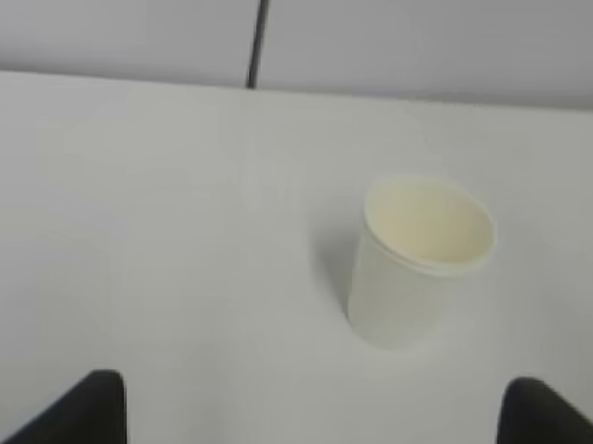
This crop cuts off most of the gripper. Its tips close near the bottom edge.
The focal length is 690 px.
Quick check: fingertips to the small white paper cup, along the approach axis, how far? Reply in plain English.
The forward distance from the fingertips along the tool axis to the small white paper cup is 28.0 cm.
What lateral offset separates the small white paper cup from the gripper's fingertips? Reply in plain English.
Taken left-right from the claw, the small white paper cup is located 6.7 cm right.
